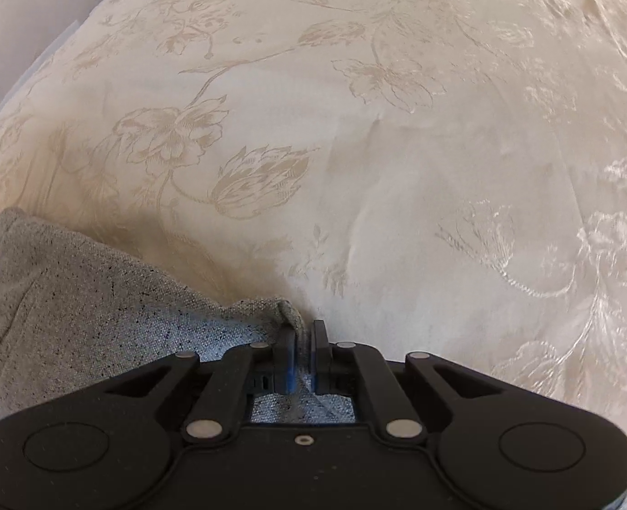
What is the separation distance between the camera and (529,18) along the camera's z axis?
0.859 ft

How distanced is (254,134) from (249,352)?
14.8cm

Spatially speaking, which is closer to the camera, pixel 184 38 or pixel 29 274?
pixel 29 274

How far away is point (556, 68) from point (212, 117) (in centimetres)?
31.9

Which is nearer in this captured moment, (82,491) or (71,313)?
(82,491)

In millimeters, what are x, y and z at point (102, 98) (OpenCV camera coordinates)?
(-195, -145, 243)

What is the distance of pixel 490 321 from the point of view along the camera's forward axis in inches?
5.96

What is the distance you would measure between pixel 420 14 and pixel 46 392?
0.422 m

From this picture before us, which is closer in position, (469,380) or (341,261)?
(469,380)

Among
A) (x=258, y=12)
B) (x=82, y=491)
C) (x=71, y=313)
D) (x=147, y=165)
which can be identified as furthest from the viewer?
(x=258, y=12)

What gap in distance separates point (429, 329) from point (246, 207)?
117 millimetres

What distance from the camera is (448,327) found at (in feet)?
0.501

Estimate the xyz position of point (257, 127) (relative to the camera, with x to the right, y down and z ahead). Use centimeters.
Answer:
(-3.6, -8.1, 20.3)

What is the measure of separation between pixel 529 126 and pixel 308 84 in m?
0.164

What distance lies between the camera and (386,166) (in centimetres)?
18.5

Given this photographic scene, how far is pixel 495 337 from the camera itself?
0.148 meters

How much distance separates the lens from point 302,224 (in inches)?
6.97

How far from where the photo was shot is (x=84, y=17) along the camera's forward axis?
2.633ft

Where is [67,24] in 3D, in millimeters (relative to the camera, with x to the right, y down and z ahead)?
(-887, -838, 755)

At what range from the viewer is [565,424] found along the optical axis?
0.167 ft

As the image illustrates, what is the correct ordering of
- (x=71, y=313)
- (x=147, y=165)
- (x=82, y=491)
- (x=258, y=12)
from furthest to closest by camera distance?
1. (x=258, y=12)
2. (x=147, y=165)
3. (x=71, y=313)
4. (x=82, y=491)

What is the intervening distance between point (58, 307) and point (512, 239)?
256 mm

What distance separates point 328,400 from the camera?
0.137 m
